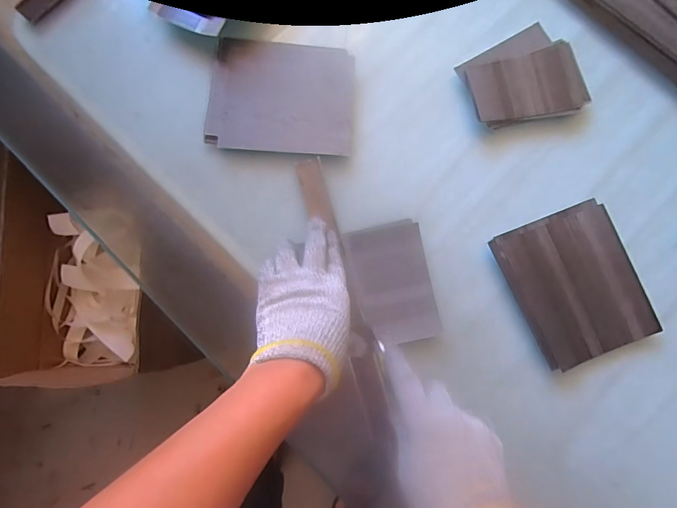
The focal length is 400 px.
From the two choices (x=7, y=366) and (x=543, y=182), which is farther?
(x=7, y=366)

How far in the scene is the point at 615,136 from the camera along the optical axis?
47.0 cm

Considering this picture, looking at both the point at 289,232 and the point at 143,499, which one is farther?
the point at 289,232

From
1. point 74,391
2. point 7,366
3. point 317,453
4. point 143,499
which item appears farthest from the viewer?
point 74,391

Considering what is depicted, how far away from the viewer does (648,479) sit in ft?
1.335

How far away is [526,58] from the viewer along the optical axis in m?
0.469

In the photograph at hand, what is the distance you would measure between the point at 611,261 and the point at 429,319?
0.206m

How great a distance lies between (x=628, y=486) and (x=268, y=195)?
47.4 centimetres

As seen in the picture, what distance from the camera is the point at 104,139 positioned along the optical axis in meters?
0.471

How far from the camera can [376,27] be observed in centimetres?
50.3

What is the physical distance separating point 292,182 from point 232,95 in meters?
0.124

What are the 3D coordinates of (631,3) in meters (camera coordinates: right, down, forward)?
(0.358, -0.306, 0.494)

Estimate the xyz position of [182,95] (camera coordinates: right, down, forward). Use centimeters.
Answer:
(-18.3, -18.5, 47.5)

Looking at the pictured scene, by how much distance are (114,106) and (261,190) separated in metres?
0.204

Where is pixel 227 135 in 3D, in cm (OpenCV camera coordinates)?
(-12.4, -13.3, 45.4)

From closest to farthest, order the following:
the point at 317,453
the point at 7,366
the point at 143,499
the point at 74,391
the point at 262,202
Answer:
the point at 143,499
the point at 317,453
the point at 262,202
the point at 7,366
the point at 74,391

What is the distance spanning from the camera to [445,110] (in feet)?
1.550

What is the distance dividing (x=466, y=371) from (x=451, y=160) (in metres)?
0.228

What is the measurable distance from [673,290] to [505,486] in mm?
314

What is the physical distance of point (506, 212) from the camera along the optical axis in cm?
45.0

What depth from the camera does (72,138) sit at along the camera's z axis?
1.551 ft
